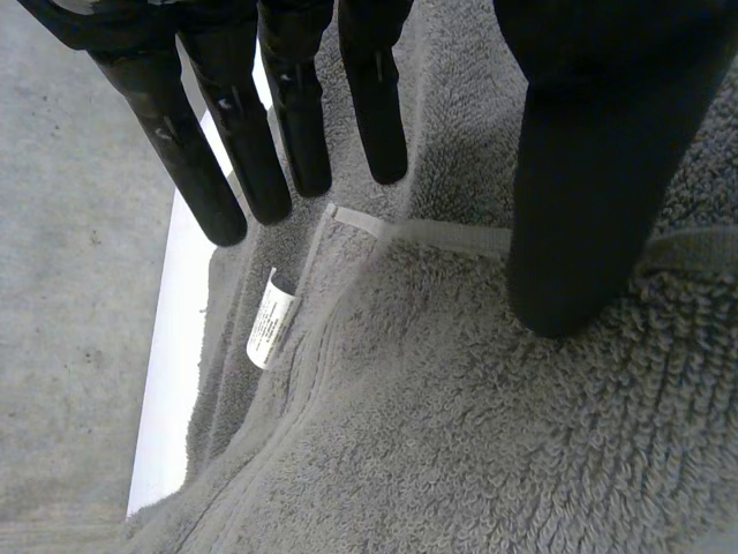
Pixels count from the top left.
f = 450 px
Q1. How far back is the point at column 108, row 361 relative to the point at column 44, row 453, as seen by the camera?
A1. About 0.100m further away.

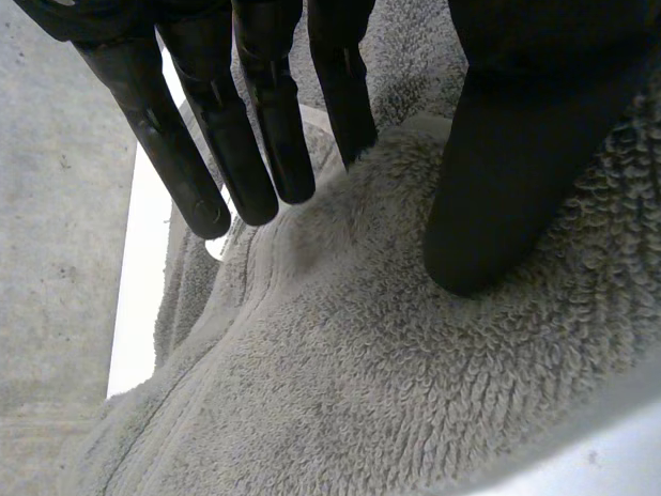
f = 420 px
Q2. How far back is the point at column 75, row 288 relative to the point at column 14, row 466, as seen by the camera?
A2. About 0.139m further away.

